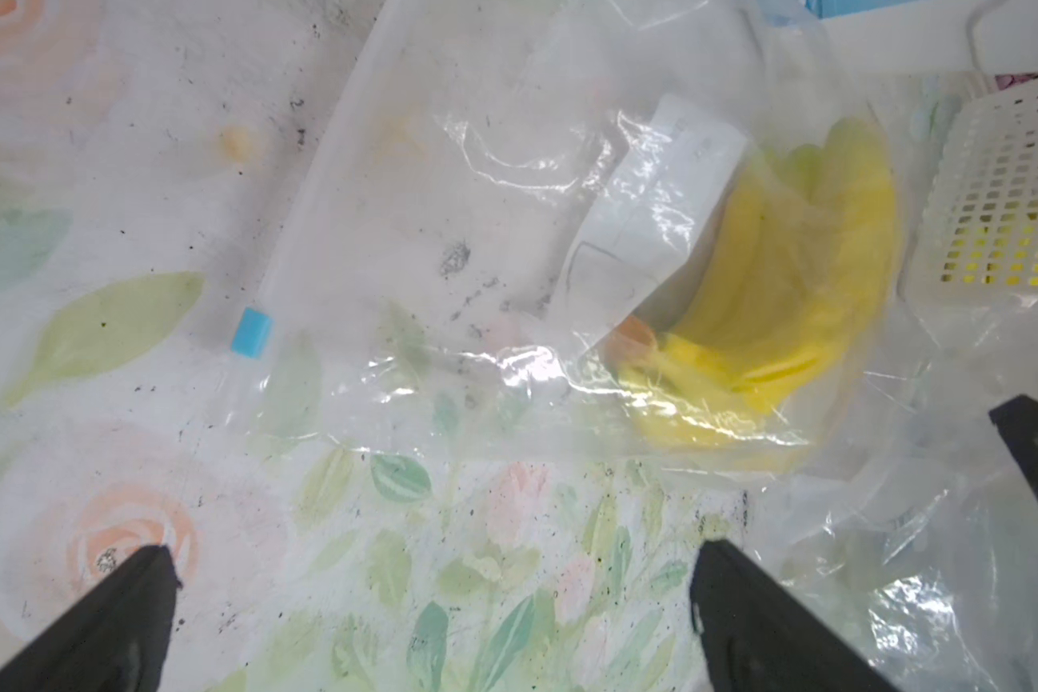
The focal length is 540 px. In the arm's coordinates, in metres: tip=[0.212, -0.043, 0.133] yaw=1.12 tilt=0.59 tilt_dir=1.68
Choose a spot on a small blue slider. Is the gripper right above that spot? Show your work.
Small blue slider: at (252, 334)
Where the gripper would land: (277, 364)
Error right in the image ~ -0.009 m
Error up in the image ~ 0.014 m
Image right, in the arm's axes = (cos(yaw), sin(yaw)) = (cos(1.12), sin(1.12)) = (0.436, 0.900)
Image up, in the arm's axes = (-sin(yaw), cos(yaw)) = (-0.900, 0.436)
Move = error right * image right + error up * image up = -0.009 * (0.436, 0.900) + 0.014 * (-0.900, 0.436) = (-0.017, -0.002) m
New position = tip + move = (0.212, -0.043) + (-0.017, -0.002) = (0.195, -0.045) m
Length of the move = sqrt((-0.017)**2 + (-0.002)**2) = 0.017 m
Lined up (within 0.02 m)? 0.017 < 0.02, so yes
